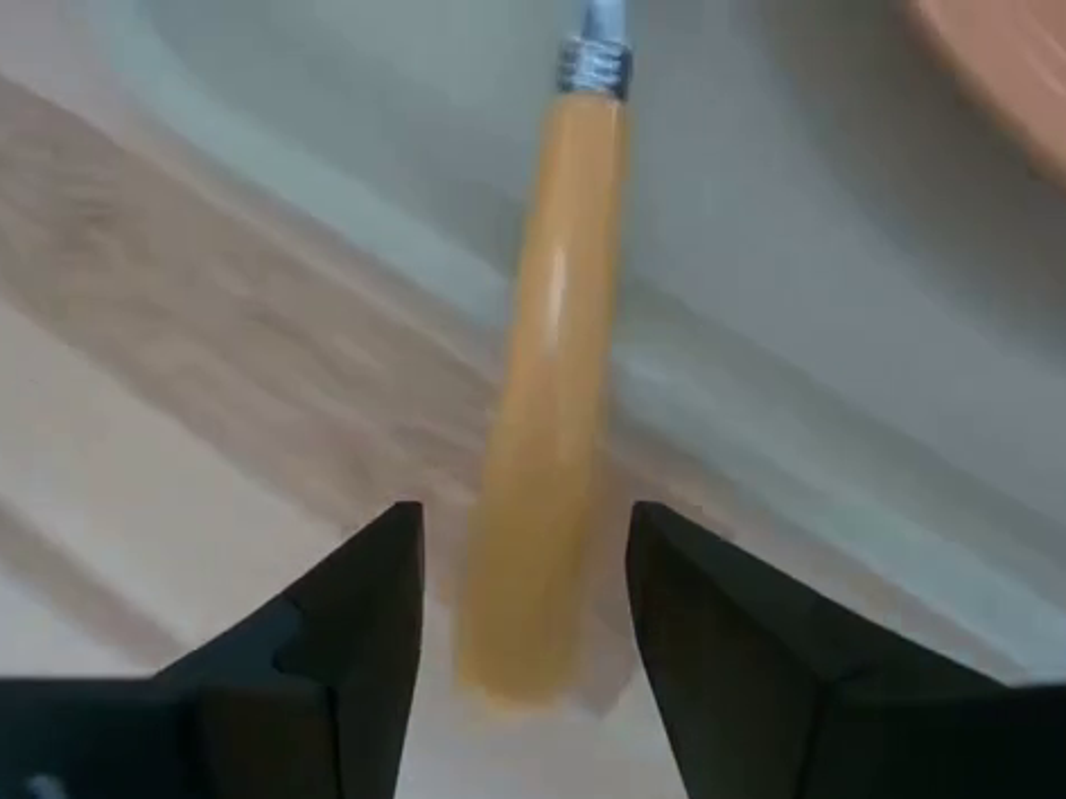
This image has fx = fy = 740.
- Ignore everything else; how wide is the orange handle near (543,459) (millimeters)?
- That'd be about 15 millimeters.
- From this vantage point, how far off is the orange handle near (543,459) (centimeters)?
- About 11.0 centimeters from the camera.
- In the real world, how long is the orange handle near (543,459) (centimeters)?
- around 9.3 centimeters
